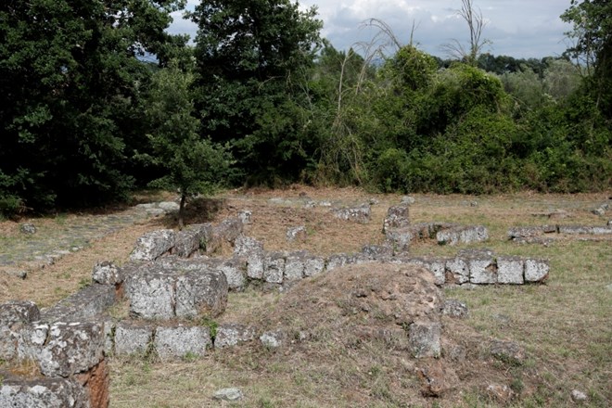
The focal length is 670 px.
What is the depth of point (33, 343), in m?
6.082
